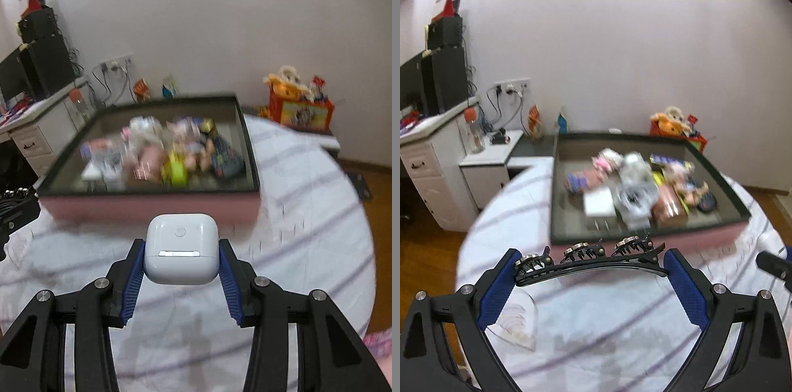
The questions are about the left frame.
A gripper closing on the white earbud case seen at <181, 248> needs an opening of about 0.040 meters.
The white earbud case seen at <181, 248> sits 0.104 meters from the camera.
